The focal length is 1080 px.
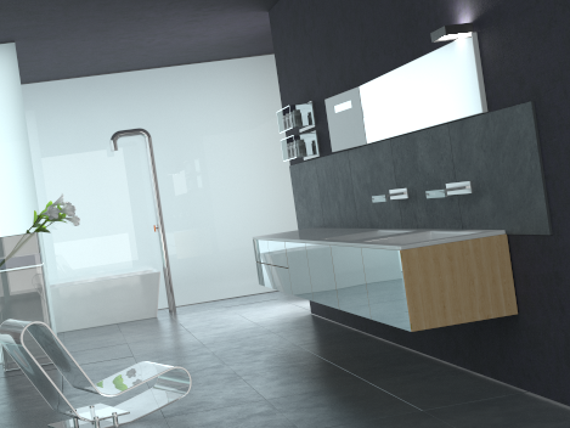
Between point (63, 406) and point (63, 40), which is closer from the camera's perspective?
point (63, 406)

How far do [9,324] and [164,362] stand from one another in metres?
3.09

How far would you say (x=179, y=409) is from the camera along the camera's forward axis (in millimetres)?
8256

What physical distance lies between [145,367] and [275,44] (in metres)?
5.91

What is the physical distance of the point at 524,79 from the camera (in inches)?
257

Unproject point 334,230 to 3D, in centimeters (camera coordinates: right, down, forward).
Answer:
(50, 17, 1094)

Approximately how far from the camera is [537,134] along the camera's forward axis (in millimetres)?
6457

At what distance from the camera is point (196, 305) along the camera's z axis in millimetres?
16680

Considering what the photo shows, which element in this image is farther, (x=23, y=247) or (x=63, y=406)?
(x=23, y=247)

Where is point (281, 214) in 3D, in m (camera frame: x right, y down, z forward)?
(-0.06, 0.01, 17.30)

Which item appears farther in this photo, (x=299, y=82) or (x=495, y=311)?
(x=299, y=82)

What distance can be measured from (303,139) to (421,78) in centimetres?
370

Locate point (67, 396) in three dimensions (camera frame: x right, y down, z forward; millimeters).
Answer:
(-1947, 1637, 9582)

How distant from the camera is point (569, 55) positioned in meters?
5.94

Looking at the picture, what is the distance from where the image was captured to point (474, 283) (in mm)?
7055

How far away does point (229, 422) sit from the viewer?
750 centimetres

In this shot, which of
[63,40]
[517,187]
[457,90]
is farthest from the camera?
[63,40]

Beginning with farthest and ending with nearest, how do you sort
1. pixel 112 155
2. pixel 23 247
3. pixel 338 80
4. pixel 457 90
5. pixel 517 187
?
pixel 112 155 > pixel 23 247 > pixel 338 80 > pixel 457 90 > pixel 517 187

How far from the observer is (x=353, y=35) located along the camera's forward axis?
9.92 meters

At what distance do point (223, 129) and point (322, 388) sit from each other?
9.31 meters

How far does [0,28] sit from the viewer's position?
1185 centimetres

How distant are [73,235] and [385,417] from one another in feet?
34.3

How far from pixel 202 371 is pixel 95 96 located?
308 inches
